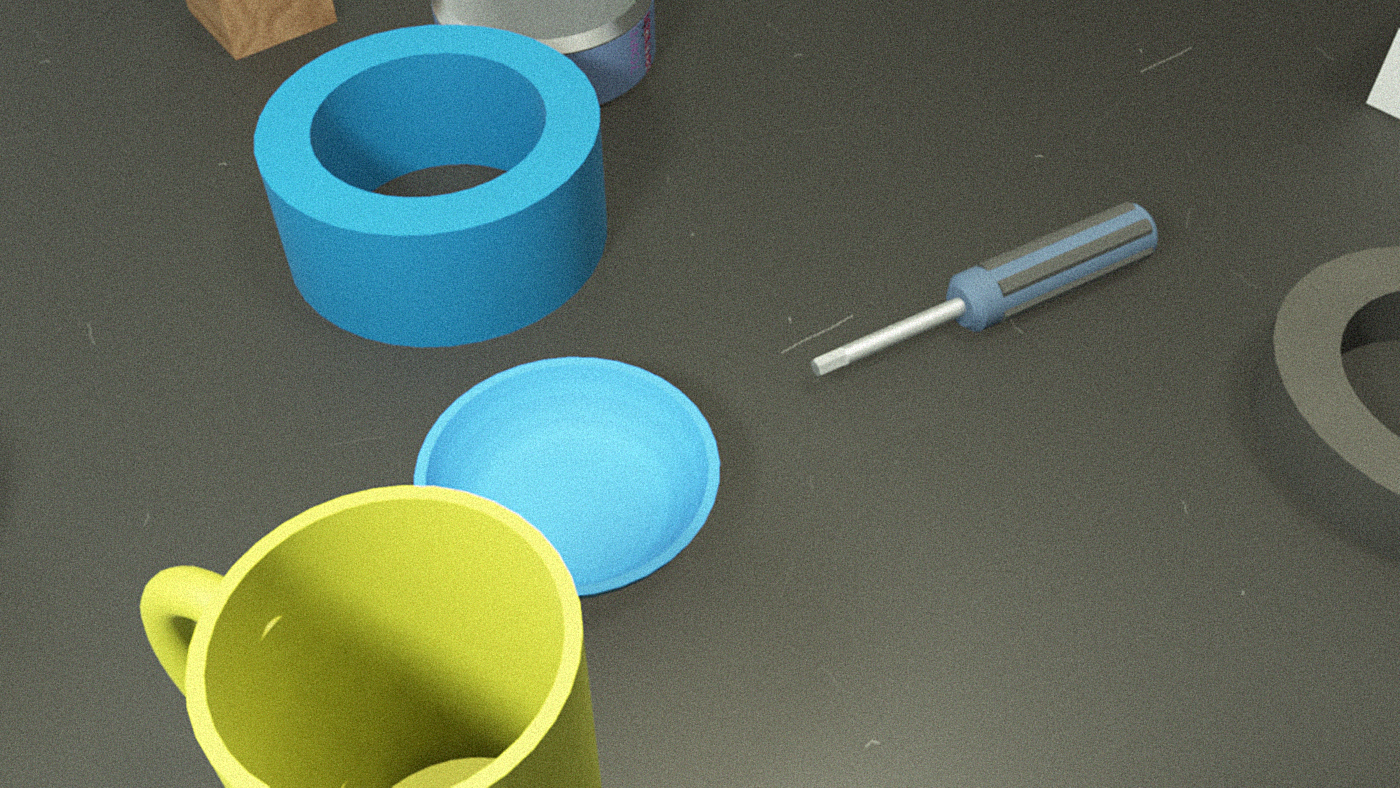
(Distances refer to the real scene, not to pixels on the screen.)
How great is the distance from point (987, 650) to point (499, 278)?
18.5 cm

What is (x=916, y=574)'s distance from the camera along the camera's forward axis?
1.247 ft

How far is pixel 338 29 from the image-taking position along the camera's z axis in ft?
1.83

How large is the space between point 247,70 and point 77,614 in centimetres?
25.3

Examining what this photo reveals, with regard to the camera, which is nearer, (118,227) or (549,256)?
(549,256)

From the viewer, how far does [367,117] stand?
470 mm

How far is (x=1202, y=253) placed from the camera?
0.47 m

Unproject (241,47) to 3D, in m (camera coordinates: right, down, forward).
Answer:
(-0.183, -0.138, 0.542)

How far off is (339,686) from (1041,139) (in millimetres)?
339

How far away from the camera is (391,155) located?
0.49 metres

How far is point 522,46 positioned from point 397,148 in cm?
6.0

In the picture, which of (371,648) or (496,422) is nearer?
(371,648)

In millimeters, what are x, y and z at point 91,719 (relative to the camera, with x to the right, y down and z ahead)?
(-157, 84, 350)

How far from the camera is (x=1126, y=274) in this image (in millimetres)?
461

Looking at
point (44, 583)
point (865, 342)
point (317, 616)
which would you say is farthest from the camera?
point (865, 342)

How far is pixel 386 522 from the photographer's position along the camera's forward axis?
0.26 meters

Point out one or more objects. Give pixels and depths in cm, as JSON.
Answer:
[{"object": "mug", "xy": [385, 650], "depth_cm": 29.5}]

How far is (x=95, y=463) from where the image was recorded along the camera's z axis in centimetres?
40.6
